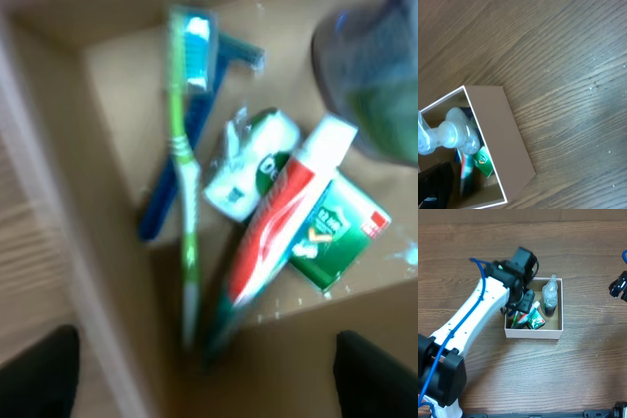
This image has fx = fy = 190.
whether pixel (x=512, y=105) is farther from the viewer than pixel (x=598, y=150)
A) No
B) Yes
B
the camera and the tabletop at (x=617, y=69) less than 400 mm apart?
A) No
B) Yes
B
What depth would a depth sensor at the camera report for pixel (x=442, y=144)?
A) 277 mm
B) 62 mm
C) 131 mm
A
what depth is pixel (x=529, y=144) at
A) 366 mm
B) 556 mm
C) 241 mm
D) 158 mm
A
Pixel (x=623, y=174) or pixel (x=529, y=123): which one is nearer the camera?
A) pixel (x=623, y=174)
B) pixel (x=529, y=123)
A
